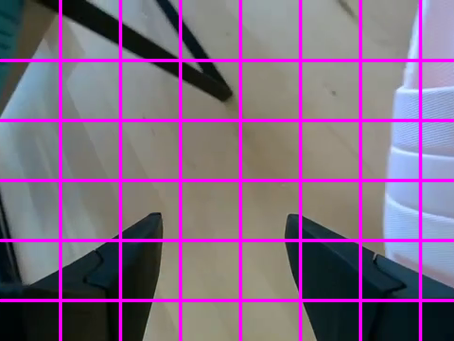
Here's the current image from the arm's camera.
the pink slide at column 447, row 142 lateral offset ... right 0.083 meters
